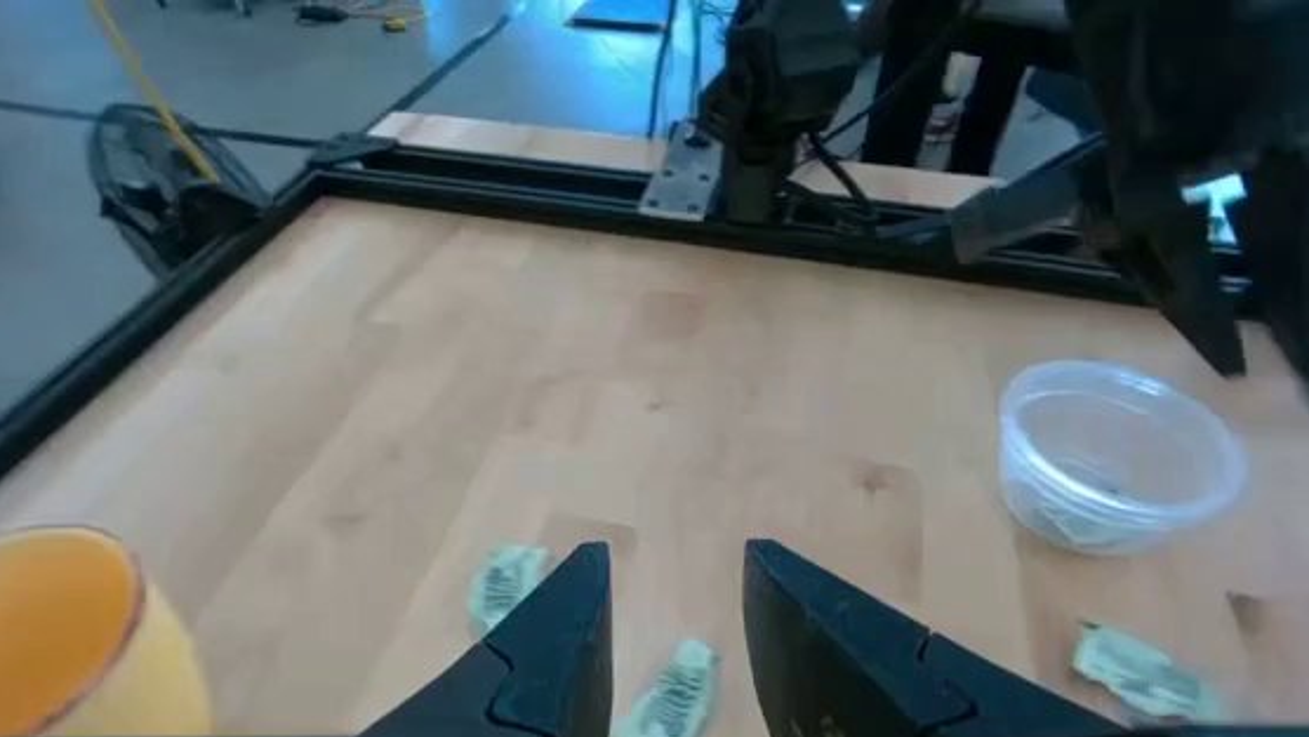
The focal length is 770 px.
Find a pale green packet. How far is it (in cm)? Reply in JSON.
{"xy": [658, 731], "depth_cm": 31.4}
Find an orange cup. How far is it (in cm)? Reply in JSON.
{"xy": [31, 639], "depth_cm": 26.7}
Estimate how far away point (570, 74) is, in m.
3.384
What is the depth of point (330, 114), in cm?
304.4
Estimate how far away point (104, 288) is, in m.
2.180
